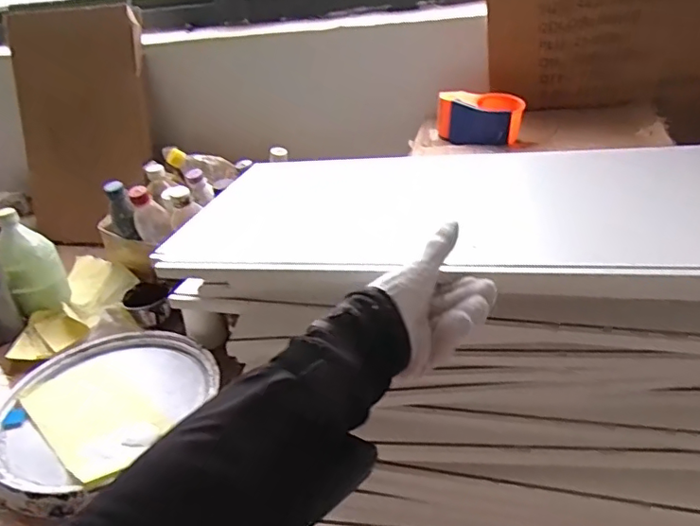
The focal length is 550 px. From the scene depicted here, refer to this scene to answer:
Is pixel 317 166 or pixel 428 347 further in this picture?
pixel 317 166

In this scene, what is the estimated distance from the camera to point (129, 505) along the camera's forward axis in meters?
0.263

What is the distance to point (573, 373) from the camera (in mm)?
528

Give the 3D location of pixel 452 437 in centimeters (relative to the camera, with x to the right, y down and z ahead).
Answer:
(9.8, 16.6, 52.7)

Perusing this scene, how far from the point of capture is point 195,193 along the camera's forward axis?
921 millimetres

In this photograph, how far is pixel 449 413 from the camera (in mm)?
526

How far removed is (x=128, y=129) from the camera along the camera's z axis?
106.8cm

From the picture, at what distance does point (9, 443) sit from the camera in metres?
0.665

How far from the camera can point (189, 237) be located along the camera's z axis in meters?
0.635

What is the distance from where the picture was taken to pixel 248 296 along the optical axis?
1.964 ft

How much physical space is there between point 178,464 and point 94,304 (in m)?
0.733

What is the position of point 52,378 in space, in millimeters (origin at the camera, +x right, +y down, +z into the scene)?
(-408, 159, 760)

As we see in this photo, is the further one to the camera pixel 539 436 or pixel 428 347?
pixel 539 436

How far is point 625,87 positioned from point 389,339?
74.4 cm

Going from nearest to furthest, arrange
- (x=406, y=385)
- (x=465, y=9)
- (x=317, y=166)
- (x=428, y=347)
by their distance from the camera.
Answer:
(x=428, y=347) → (x=406, y=385) → (x=317, y=166) → (x=465, y=9)

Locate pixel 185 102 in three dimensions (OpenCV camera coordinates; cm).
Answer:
(-32.7, -31.9, 110.4)

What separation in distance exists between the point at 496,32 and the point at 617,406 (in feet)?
2.077

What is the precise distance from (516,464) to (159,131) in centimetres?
89.7

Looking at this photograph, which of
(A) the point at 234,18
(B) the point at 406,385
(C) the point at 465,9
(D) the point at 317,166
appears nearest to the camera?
(B) the point at 406,385

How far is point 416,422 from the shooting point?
1.699 ft

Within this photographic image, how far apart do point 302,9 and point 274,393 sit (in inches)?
35.38

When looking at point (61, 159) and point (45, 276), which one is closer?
point (45, 276)

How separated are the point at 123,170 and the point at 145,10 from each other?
1.006 ft
